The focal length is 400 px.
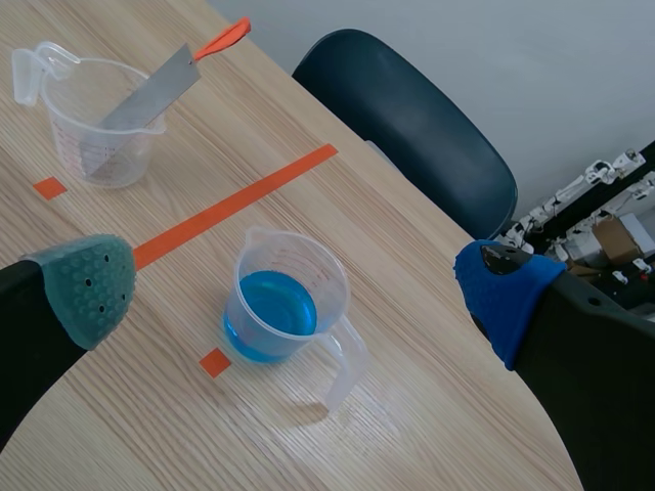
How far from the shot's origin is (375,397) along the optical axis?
1.248ft

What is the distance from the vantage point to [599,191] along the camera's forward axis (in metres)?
1.577

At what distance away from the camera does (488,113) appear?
1.390 meters

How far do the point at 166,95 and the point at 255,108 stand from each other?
0.207 meters

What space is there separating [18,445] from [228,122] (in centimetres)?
38.5

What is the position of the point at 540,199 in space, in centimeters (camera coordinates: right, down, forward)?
(89.5, -18.8, 172.1)

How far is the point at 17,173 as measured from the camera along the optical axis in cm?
35.2

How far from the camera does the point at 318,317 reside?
0.356 m

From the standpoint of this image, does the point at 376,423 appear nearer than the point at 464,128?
Yes

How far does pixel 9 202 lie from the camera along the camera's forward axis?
33.5 centimetres

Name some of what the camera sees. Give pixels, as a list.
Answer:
- blue beaker [282,308]

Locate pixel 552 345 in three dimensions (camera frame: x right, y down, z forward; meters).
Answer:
(0.046, 0.022, 0.084)

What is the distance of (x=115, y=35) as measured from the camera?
0.506 m

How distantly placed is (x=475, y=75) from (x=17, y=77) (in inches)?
49.07

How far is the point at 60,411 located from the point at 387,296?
0.316m

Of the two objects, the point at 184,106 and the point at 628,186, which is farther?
the point at 628,186

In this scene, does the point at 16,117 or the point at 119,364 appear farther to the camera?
the point at 16,117

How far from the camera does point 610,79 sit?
1287mm
